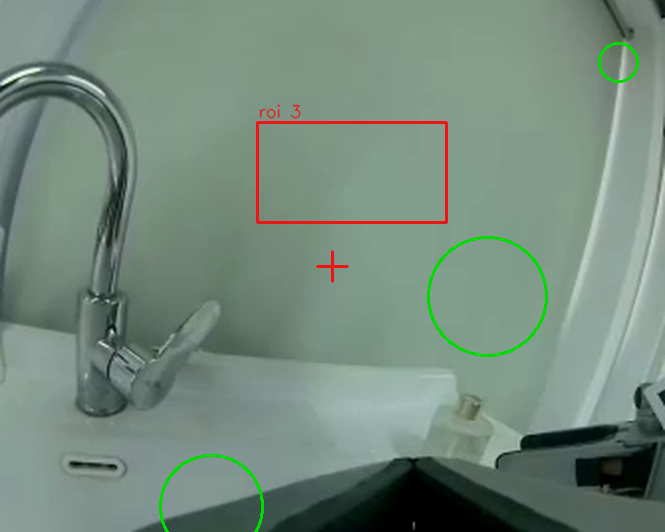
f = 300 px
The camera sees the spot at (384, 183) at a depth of 50.4cm.
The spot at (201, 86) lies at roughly 38.4cm from the camera.
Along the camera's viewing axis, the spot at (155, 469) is 19.6cm out.
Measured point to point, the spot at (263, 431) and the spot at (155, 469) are 10.5cm apart.
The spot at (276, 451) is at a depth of 25.0cm.
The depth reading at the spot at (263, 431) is 27.0cm.
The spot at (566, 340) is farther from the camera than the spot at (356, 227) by 27.0cm.
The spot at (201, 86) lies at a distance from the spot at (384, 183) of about 30.8cm.
